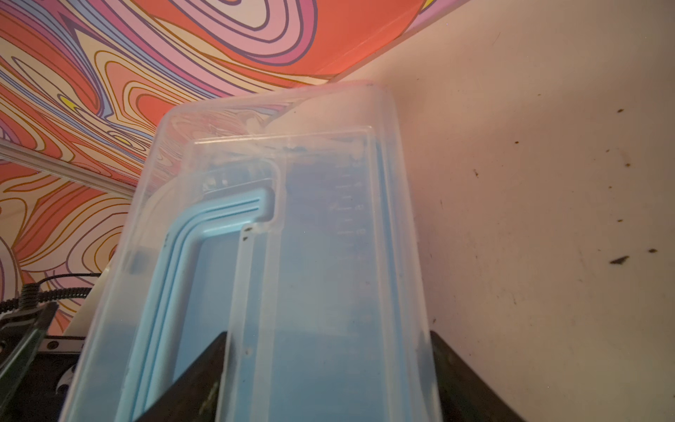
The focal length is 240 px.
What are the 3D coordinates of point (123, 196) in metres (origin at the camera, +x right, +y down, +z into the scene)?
(-0.669, -0.045, 0.786)

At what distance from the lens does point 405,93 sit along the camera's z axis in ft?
0.832

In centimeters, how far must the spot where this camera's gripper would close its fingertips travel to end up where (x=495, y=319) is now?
12.7

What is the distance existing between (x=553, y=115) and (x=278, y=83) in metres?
0.356

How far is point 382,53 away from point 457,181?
197 millimetres

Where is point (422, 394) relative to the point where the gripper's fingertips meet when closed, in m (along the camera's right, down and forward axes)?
(0.047, 0.030, 0.016)

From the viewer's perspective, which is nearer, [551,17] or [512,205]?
[512,205]

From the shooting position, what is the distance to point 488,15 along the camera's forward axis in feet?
0.732

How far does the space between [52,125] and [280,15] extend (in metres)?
0.615

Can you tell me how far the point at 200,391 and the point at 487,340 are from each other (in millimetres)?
166

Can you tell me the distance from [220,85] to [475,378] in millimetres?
475

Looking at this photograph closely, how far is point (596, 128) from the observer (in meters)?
0.151

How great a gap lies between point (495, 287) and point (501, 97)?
0.471ft

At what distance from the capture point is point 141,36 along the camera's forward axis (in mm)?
343

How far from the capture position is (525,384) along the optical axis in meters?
0.135

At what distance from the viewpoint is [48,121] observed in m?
0.527

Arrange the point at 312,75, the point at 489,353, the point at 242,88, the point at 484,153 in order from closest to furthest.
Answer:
the point at 489,353 < the point at 484,153 < the point at 312,75 < the point at 242,88

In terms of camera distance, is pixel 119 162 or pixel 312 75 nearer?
pixel 312 75

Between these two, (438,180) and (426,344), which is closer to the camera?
(426,344)

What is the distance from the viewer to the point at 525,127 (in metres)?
0.176

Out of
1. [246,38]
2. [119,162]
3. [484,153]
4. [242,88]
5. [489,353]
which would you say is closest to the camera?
[489,353]

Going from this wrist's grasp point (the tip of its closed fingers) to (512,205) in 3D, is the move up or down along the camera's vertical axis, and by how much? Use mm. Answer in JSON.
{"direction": "up", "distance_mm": 54}

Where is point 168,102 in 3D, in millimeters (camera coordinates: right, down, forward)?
(-297, -194, 450)

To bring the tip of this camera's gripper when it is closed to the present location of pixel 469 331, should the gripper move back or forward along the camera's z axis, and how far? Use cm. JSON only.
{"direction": "forward", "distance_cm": 6.4}

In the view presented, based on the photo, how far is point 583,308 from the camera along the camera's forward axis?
13.1 centimetres

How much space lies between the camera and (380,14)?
293 millimetres

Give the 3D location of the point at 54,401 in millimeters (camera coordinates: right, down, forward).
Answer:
(-186, 123, 161)
